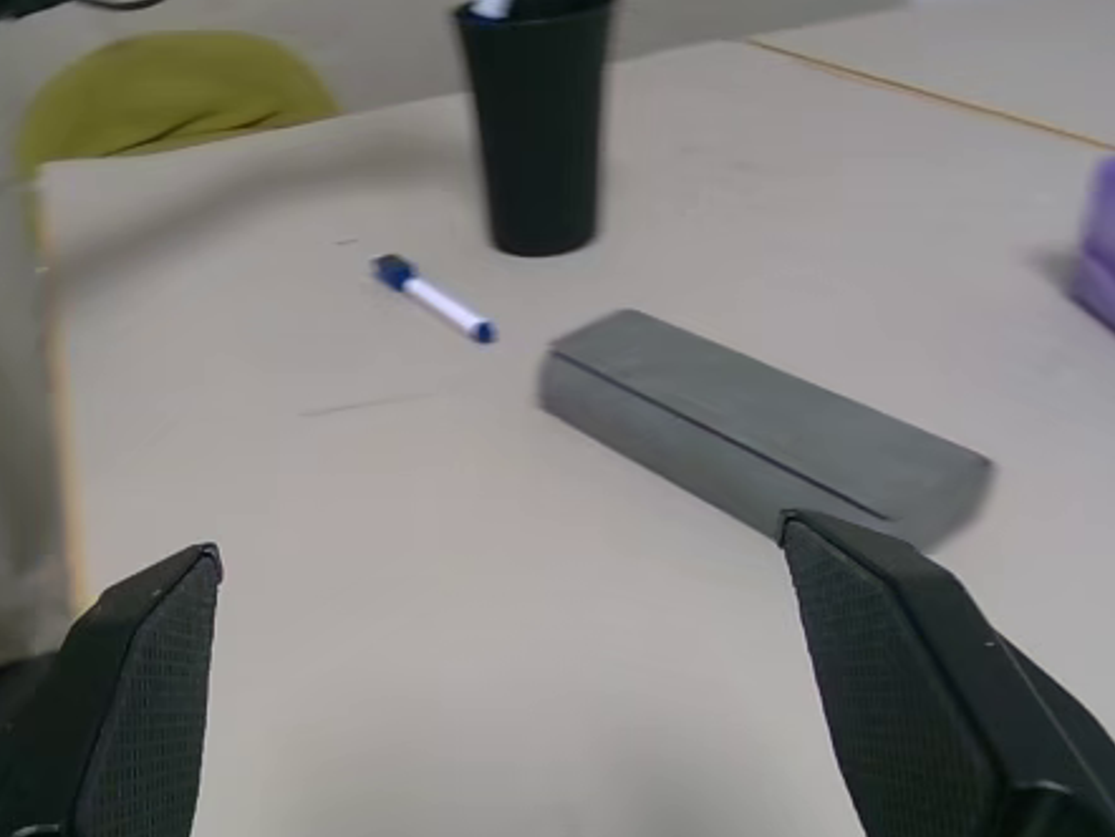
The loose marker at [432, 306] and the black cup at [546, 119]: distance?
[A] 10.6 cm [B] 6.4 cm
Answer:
[A]
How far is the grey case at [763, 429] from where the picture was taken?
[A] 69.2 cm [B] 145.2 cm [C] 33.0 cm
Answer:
[C]
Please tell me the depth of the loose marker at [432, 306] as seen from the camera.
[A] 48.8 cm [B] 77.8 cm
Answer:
[A]
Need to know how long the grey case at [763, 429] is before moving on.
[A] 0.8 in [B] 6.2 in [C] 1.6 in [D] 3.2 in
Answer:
[B]
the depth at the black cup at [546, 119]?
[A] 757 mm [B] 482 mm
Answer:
[B]
